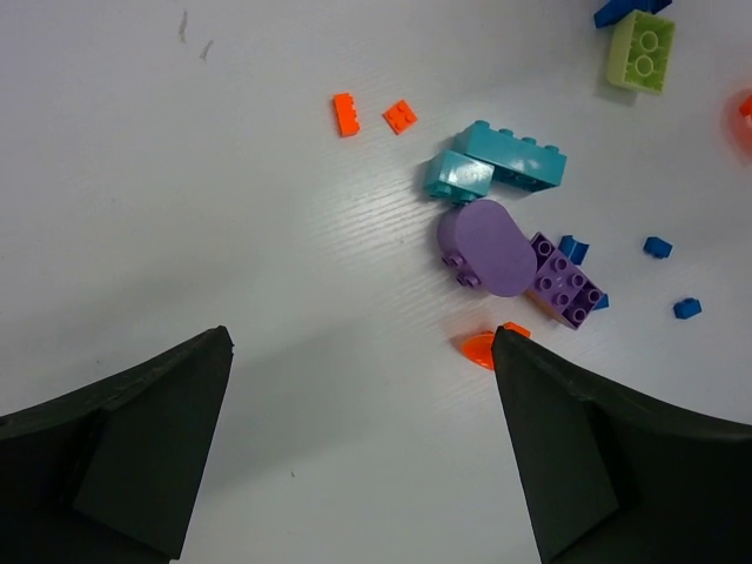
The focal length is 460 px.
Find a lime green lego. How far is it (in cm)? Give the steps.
Location: (643, 35)
Endpoints: (611, 45), (669, 56)
Size in pixels = sqrt((669 - 611)**2 + (56 - 45)**2) = 59 px
True size ~ 3.7 cm
Depth = focal length * true size / size in pixels = 460 * 3.7 / 59 = 28.8 cm
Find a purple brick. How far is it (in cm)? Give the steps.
Location: (562, 290)
Endpoints: (536, 302), (572, 264)
Size in pixels = sqrt((572 - 536)**2 + (302 - 264)**2) = 52 px
True size ~ 3.4 cm
Depth = focal length * true size / size in pixels = 460 * 3.4 / 52 = 30.1 cm
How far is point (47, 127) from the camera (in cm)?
25.2
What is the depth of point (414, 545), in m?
0.306
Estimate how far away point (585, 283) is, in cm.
30.2
